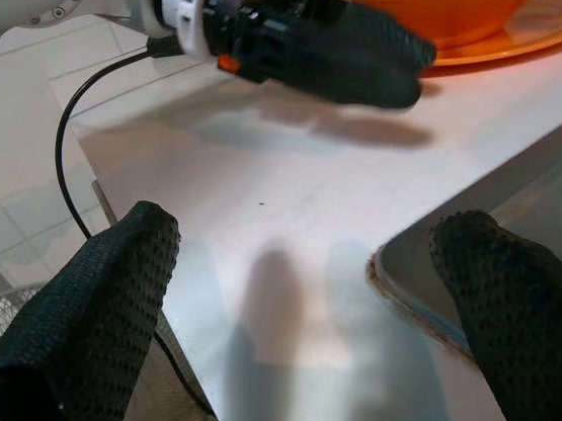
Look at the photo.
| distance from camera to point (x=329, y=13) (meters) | 0.210 |
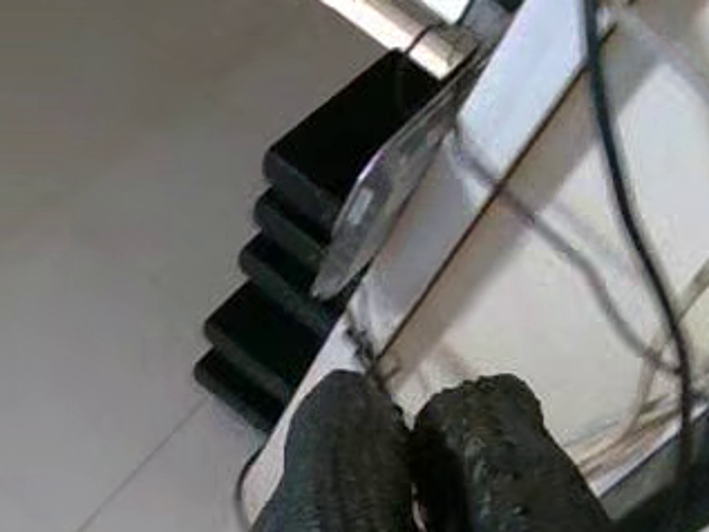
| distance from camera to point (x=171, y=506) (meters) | 0.880 |
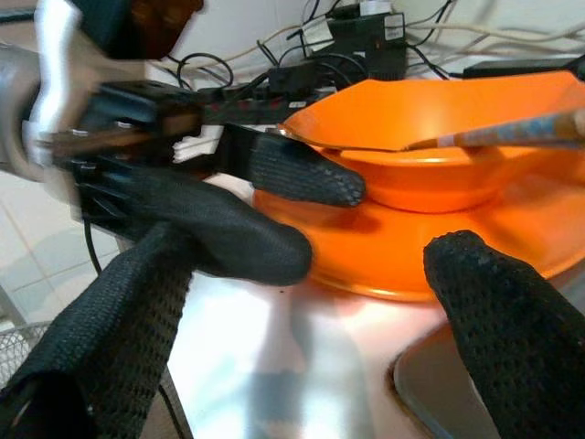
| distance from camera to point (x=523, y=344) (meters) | 0.064 |
